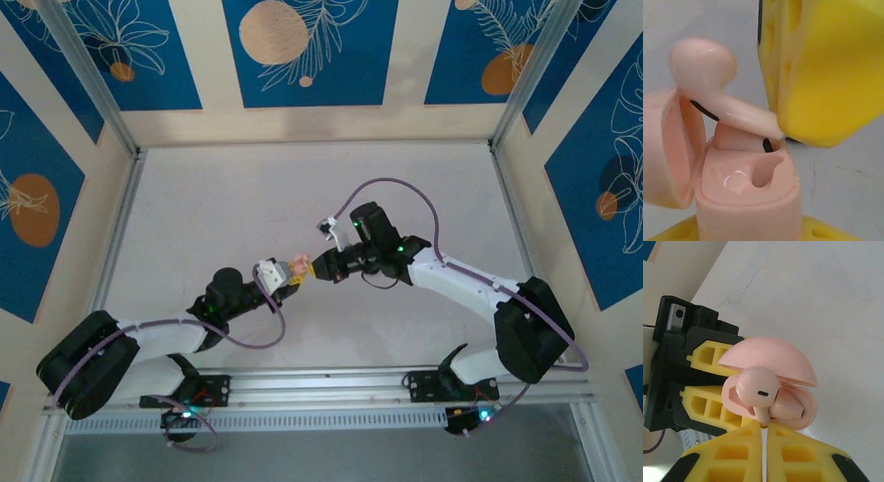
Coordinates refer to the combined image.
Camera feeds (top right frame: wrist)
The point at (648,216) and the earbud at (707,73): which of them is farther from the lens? the point at (648,216)
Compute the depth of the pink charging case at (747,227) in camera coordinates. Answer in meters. about 0.059 m
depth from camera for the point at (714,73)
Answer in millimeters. about 73 mm
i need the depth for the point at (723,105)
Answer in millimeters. about 76 mm
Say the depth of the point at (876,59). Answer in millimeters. about 68 mm
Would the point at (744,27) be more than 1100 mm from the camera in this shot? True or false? false
